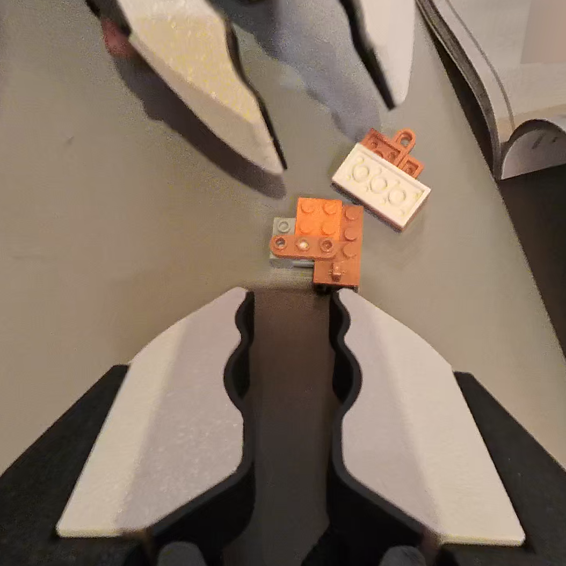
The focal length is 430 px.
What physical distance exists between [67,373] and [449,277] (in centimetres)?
14.3

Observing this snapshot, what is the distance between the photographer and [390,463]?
7.1 centimetres

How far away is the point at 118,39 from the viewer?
0.526ft

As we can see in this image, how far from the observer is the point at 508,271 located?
155 millimetres

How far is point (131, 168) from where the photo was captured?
0.185 meters

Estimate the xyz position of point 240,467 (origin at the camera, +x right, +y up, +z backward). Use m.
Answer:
(-0.007, -0.031, -0.070)

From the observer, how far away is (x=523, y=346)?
0.477 feet

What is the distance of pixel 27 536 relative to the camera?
6.0 centimetres

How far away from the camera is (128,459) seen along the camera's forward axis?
2.81 inches

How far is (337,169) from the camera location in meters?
0.166

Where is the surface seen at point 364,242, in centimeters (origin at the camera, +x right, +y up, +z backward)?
(3.1, 1.4, -16.4)

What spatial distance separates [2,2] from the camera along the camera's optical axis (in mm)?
223

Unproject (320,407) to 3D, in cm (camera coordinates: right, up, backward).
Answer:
(1.3, -4.4, -14.5)
